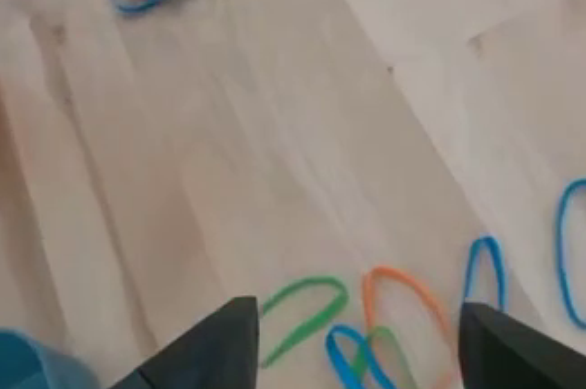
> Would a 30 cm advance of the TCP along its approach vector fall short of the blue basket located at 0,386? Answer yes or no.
No
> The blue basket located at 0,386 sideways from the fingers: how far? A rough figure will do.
Left 18 cm
